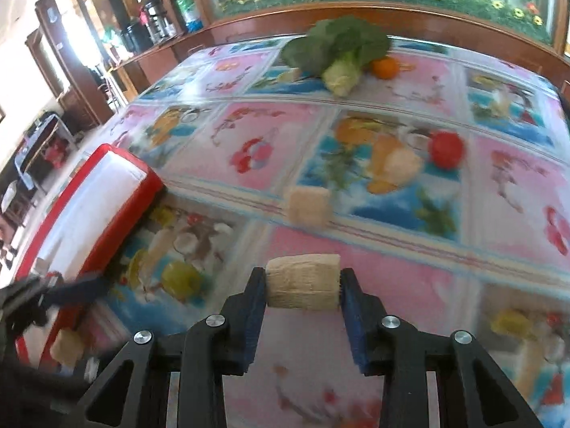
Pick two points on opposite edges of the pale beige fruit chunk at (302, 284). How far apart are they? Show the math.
True size: about 2.6 cm
Endpoints: (302, 254), (302, 310)
Size in the image = 310 - 254 = 56 px
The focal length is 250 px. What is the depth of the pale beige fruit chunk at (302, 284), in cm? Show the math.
Depth = focal length * true size / size in the image = 250 * 2.6 / 56 = 11.6 cm
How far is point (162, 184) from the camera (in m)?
0.205
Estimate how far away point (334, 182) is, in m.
0.184
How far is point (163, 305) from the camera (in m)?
0.150
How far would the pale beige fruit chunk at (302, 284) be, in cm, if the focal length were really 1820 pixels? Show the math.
Depth = focal length * true size / size in the image = 1820 * 2.6 / 56 = 84.5 cm
